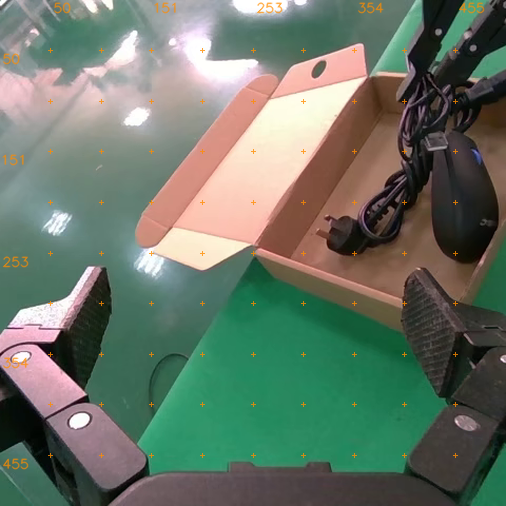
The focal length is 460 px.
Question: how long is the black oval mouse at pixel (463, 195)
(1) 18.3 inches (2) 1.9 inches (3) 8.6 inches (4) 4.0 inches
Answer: 4

